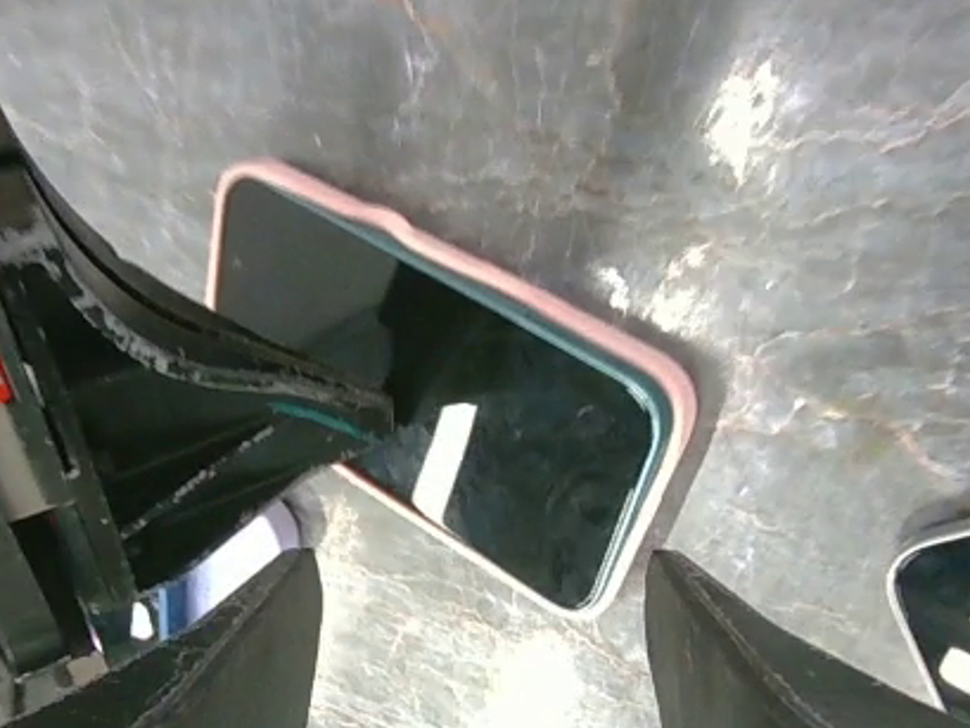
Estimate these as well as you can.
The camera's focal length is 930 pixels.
Distance from the fingertips to the pink phone case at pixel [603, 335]: 9.1 centimetres.
